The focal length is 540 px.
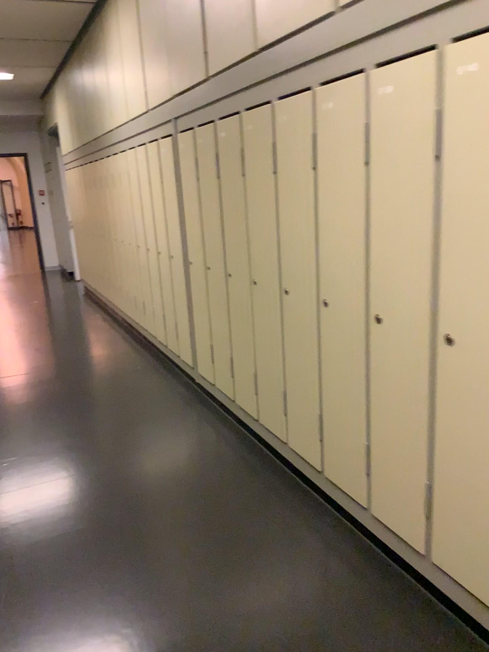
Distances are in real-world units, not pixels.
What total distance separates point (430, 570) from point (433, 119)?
145 centimetres

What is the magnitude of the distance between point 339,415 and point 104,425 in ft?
5.82

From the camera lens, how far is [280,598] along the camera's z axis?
1.91m

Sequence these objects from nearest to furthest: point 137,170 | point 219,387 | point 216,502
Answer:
1. point 216,502
2. point 219,387
3. point 137,170

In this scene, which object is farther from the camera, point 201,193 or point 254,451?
point 201,193

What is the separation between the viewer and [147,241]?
437cm

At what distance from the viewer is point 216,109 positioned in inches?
112

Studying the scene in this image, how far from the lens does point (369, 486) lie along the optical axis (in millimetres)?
2072

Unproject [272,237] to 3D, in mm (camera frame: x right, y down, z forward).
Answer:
(132, -373, 2467)

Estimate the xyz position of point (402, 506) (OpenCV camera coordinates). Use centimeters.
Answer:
(56, 66, 190)

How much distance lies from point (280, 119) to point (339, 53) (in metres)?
0.46

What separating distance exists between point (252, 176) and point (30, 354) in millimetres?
3257

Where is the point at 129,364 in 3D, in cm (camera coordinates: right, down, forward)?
(-95, 38, 455)

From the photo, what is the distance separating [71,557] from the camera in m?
2.18

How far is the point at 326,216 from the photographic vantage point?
6.65 feet

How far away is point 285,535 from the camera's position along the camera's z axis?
2.26m

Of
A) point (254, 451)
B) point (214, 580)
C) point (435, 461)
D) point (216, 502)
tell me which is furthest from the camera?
point (254, 451)

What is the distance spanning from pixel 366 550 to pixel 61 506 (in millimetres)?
1400

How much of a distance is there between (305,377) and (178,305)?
1743 mm

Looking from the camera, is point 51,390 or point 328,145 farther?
point 51,390

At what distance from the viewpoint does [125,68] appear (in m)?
4.16

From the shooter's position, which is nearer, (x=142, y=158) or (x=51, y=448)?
(x=51, y=448)

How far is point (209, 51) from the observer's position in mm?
2715
